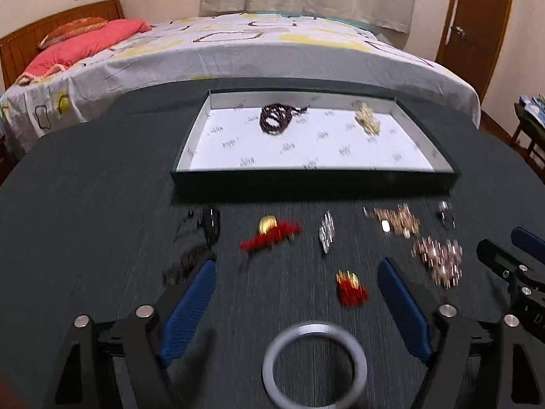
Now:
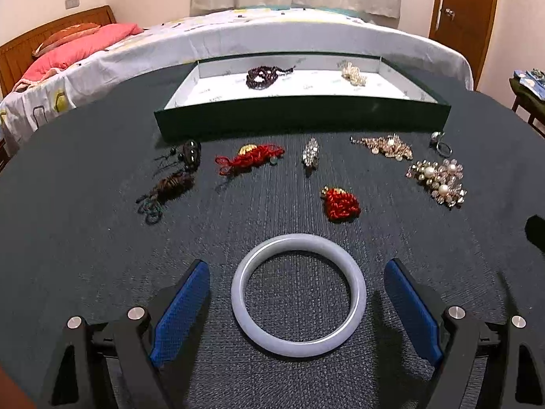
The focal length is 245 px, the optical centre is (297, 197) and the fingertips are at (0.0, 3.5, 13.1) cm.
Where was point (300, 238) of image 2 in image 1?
[317, 326]
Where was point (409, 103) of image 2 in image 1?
[420, 173]
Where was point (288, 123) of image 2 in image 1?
[305, 192]
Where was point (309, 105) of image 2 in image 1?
[325, 177]
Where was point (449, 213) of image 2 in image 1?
[444, 295]
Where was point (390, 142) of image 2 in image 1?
[400, 216]
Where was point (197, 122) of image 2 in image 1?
[216, 186]
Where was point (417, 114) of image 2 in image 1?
[427, 182]
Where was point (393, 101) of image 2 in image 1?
[407, 173]
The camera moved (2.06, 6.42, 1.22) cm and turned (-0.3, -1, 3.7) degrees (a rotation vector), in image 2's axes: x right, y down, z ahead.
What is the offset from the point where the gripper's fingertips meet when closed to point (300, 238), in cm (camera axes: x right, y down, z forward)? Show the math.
Same point in image 1: (317, 326)
Lens distortion: too large to triangulate
Estimated depth ≈ 13.8 cm
Right of the camera = (x − centre x) × depth / focal length = (300 − 297) × 13.8 / 245 = 0.2 cm
Down from the camera = (y − centre y) × depth / focal length = (238 − 197) × 13.8 / 245 = 2.3 cm
From the fingertips = (right, down, depth) − fingertips = (0.2, 2.3, 13.8) − (0.0, 3.5, 13.1) = (0.2, -1.2, 0.7) cm
Between the fingers? maybe
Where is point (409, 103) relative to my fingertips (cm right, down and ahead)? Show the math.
Same point in image 1: (420, 173)
Lens distortion: too large to triangulate
Estimated depth ≈ 23.1 cm
Right of the camera ≈ 12.1 cm
Down from the camera ≈ -10.2 cm
From the fingertips = (right, down, depth) − fingertips = (12.1, -10.2, 23.1) − (0.0, 3.5, 13.1) = (12.1, -13.7, 10.0) cm
Between the fingers? no
